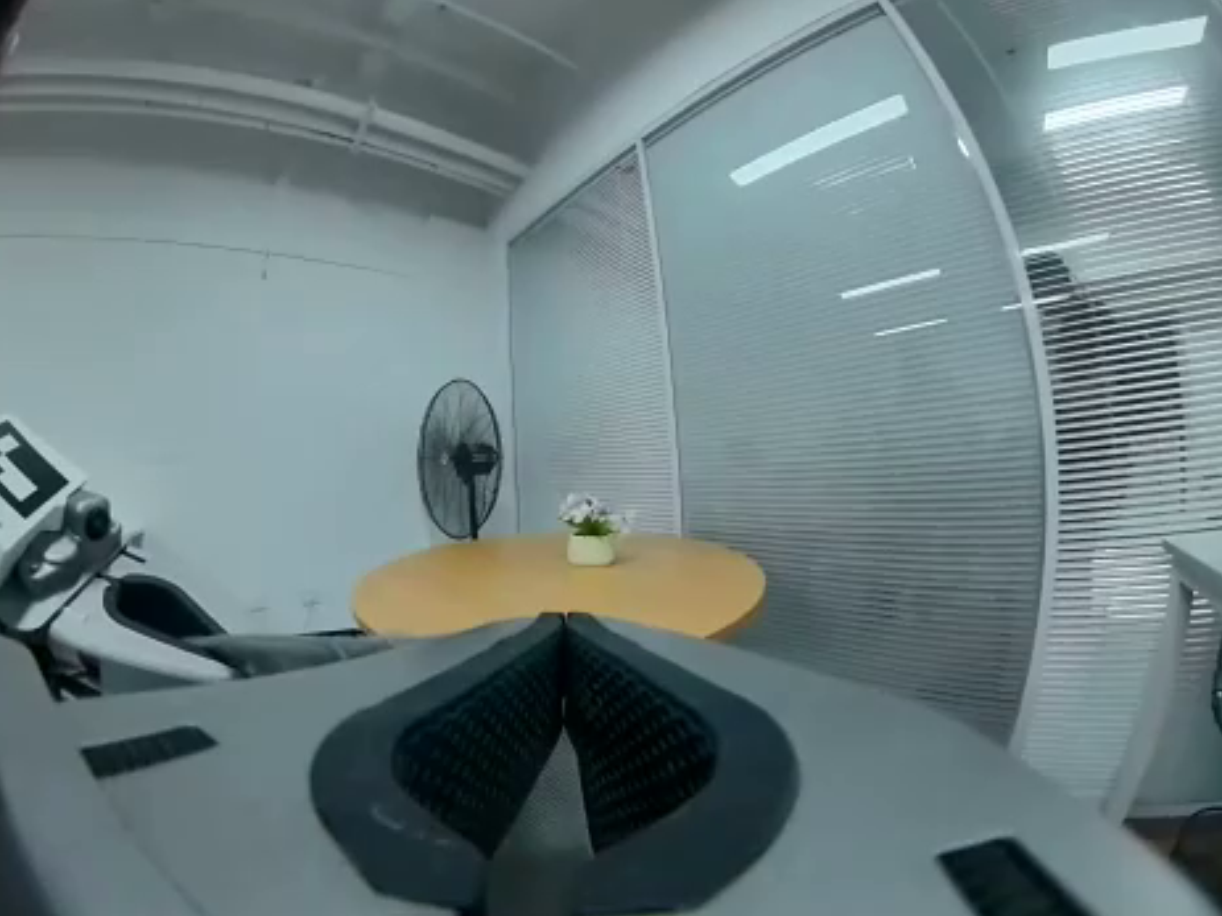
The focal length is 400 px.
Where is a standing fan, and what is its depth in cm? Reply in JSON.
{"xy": [463, 455], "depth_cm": 189.9}
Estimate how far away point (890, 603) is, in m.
0.829
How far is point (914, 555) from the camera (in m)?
0.796
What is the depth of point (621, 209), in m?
1.609
